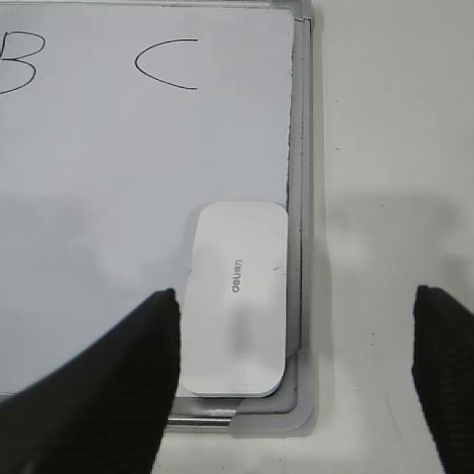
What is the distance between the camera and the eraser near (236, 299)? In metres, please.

Approximately 0.293 metres

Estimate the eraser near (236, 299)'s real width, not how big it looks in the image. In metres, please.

Approximately 0.061 metres

